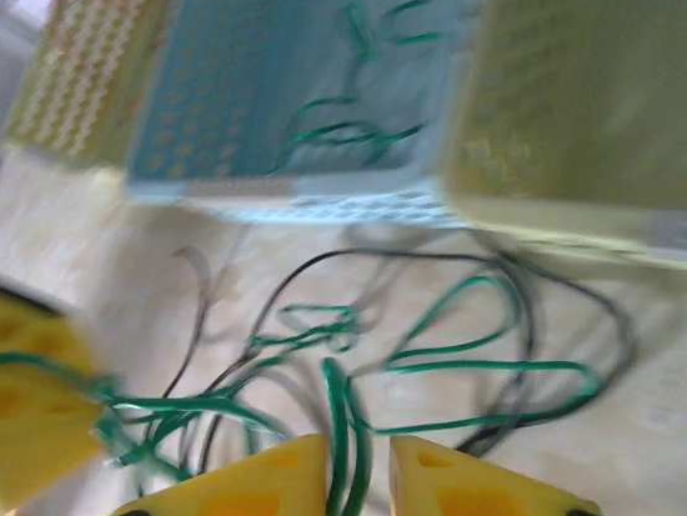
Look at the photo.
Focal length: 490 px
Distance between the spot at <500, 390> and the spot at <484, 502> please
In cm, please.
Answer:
15.5
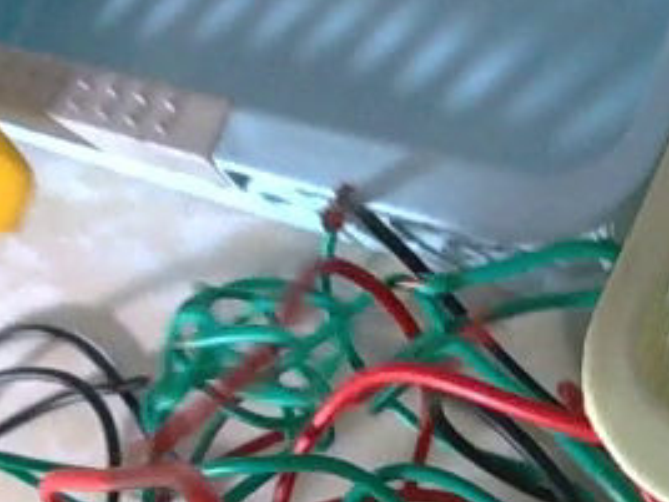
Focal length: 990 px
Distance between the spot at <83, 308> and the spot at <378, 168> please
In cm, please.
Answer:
13.2
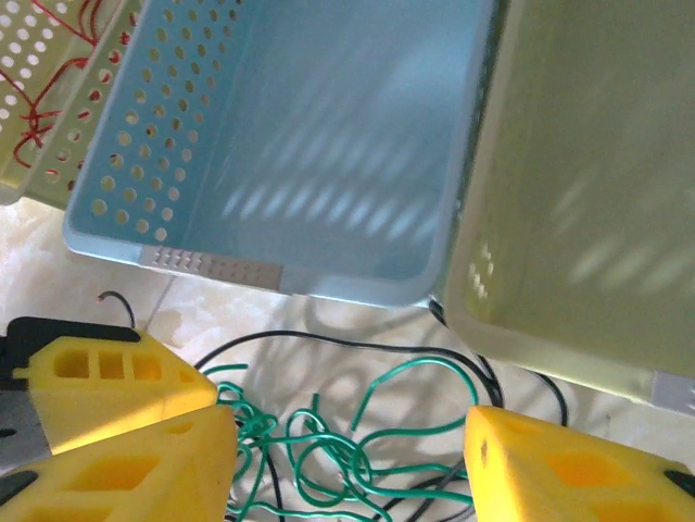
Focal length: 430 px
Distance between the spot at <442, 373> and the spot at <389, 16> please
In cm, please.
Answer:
24.3
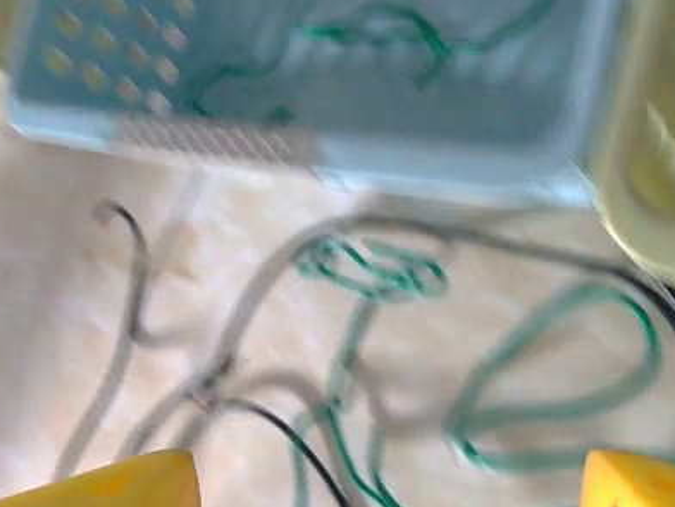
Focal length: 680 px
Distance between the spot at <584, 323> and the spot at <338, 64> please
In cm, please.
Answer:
13.8
